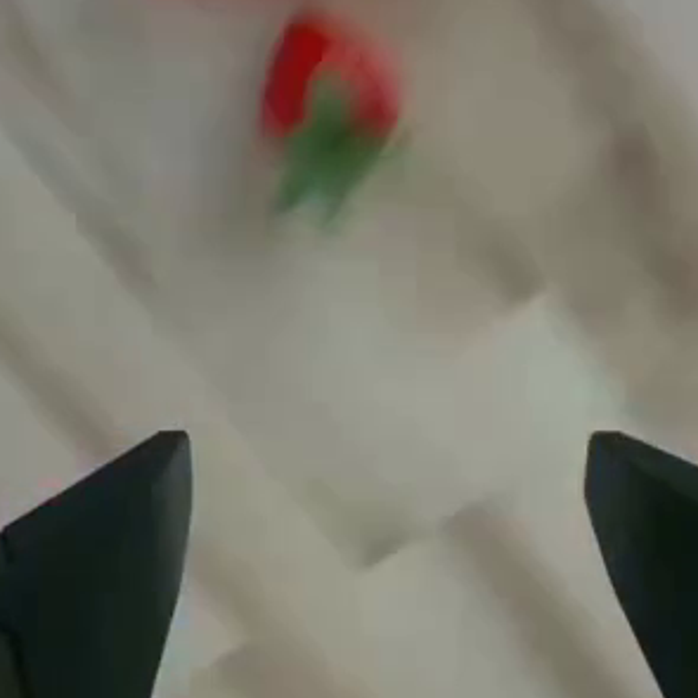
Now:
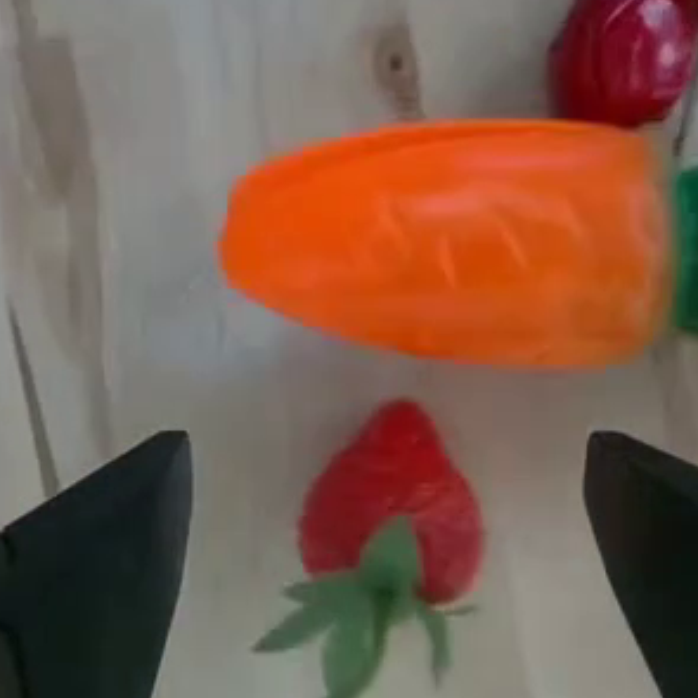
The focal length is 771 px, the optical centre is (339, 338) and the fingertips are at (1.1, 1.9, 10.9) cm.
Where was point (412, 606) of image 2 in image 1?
[367, 152]
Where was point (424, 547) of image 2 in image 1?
[351, 86]
